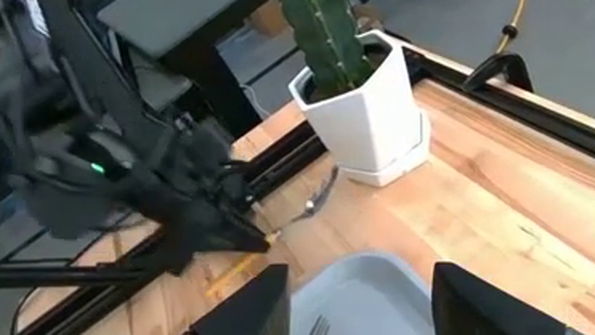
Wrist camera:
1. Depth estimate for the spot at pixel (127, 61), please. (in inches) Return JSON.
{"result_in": 46.1}
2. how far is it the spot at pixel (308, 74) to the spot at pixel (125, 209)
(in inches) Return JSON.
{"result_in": 12.1}
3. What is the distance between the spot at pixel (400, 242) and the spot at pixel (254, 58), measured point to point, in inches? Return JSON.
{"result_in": 116.2}
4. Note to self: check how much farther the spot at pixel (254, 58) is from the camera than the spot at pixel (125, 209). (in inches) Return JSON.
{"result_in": 117.0}
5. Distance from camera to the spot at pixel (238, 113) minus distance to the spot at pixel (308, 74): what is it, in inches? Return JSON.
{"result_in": 18.6}
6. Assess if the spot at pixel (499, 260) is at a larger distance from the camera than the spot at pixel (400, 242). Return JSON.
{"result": false}
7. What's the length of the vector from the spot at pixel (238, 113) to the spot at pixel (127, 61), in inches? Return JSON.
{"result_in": 11.2}
